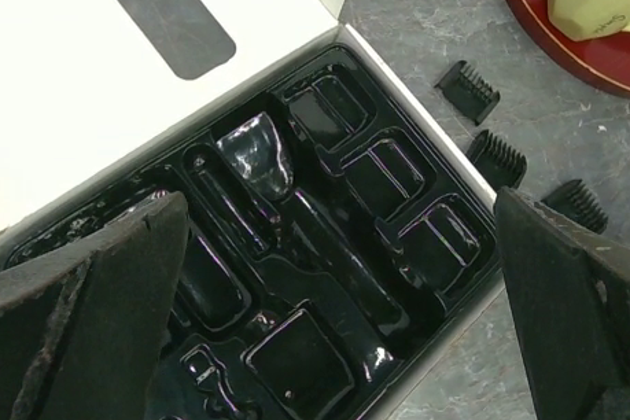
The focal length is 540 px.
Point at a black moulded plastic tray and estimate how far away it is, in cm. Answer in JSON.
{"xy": [341, 246], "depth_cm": 34.9}
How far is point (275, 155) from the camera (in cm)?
35.5
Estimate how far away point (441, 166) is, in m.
0.372
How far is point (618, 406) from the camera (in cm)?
8.3
